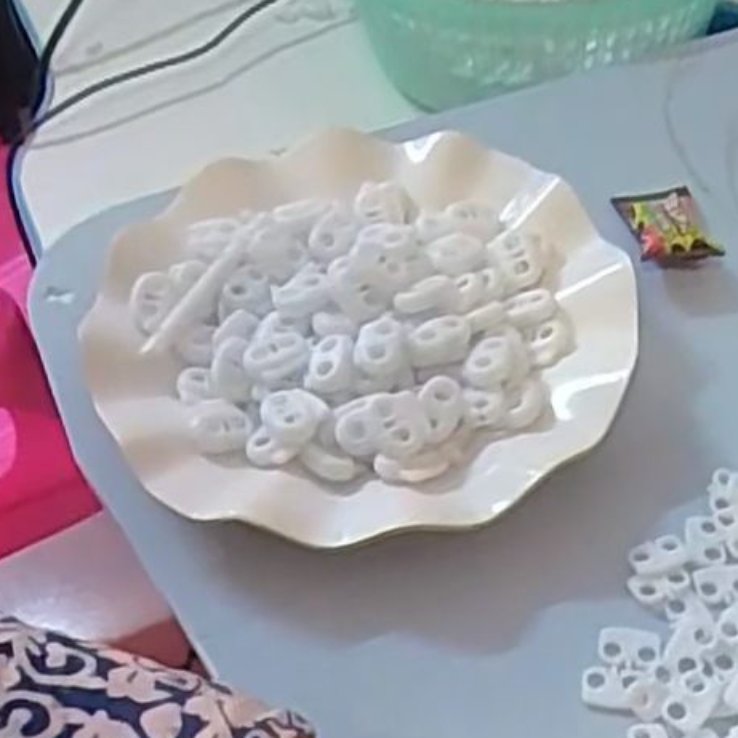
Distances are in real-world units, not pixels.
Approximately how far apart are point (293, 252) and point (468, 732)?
18.5cm

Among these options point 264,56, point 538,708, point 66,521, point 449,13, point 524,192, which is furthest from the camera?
point 66,521

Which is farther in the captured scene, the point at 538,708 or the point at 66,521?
the point at 66,521

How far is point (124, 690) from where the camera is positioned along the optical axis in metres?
0.27

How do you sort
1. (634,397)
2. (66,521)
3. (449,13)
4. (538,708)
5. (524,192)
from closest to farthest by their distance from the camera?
(538,708) < (634,397) < (524,192) < (449,13) < (66,521)

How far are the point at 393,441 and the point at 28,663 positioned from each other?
121 millimetres

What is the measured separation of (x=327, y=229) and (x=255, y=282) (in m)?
0.03

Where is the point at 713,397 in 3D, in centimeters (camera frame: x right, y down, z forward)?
(11.9, 1.0, 36.2)

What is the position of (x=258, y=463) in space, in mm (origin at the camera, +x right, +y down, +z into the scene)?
(-35, 31, 343)

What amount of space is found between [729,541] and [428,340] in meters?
0.12

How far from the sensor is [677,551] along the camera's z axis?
0.32 metres

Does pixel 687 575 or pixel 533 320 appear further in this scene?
pixel 533 320

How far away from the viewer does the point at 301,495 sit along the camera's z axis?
33.0 cm

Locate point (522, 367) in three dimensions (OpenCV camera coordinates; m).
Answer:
(0.052, 0.000, 0.359)

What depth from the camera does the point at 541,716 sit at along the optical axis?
0.29 meters

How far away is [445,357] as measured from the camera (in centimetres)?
35.3

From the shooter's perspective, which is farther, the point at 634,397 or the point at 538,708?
the point at 634,397

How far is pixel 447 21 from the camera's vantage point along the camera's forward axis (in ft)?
1.75

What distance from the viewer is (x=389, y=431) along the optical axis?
12.99 inches

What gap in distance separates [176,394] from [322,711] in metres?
0.12

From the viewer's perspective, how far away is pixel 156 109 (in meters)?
0.67

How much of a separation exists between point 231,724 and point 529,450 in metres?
0.13

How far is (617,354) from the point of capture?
0.35 meters
